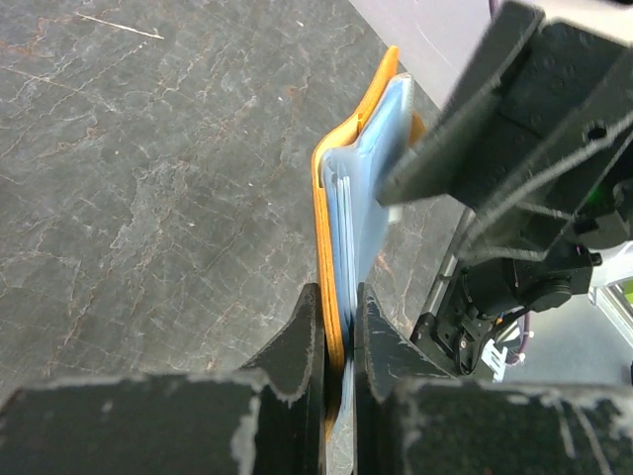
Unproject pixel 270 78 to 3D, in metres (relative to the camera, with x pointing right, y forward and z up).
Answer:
(-0.048, 0.461, 0.170)

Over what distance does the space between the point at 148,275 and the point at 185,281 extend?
2.6 centimetres

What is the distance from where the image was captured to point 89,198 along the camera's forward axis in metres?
0.305

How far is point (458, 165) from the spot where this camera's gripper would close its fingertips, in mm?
107

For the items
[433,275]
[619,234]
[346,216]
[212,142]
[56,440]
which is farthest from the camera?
[433,275]

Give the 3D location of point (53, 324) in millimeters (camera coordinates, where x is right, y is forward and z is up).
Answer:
(-155, 264, -51)

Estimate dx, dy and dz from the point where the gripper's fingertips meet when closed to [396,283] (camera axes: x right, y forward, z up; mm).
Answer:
(75, 297, -29)

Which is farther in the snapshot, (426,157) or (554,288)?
(554,288)

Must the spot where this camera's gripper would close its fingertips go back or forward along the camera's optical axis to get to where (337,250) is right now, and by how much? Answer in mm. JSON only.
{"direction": "back", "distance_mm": 29}

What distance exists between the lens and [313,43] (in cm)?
53.5

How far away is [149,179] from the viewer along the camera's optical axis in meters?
0.336

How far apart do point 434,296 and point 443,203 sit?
14.8 centimetres

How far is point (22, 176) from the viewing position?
0.286 meters

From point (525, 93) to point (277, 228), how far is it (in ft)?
0.777

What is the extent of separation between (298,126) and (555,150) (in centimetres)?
32.3

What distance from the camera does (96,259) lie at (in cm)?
29.2

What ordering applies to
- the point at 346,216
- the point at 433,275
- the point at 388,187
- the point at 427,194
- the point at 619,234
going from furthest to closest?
the point at 433,275 > the point at 619,234 > the point at 427,194 > the point at 388,187 > the point at 346,216

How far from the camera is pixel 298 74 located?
49.2 centimetres

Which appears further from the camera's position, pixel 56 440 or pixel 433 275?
pixel 433 275

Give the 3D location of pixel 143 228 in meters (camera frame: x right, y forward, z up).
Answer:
(-0.124, 0.318, 0.007)

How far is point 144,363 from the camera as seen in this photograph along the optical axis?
283 mm

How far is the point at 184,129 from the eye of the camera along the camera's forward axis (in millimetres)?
373

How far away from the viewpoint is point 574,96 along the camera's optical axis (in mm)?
193

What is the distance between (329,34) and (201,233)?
14.29 inches

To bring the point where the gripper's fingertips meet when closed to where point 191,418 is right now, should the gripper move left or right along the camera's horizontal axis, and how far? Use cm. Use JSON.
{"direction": "left", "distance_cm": 1.8}

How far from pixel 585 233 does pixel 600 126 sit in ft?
0.542
